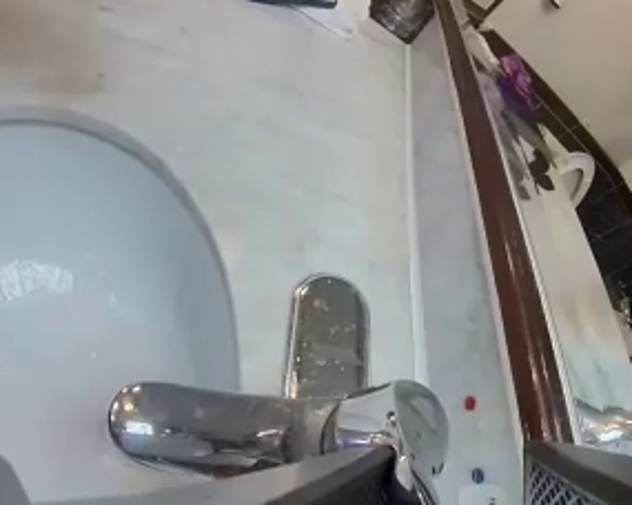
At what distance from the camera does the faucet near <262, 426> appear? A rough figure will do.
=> I'd estimate 15 centimeters.
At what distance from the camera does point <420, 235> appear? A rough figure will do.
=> I'd estimate 35 centimeters.
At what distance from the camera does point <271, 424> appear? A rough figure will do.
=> I'd estimate 16 centimeters.
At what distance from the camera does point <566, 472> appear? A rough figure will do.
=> I'd estimate 6 centimeters.
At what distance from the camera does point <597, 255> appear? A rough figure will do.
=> I'd estimate 130 centimeters.
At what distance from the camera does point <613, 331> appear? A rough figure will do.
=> I'd estimate 50 centimeters.
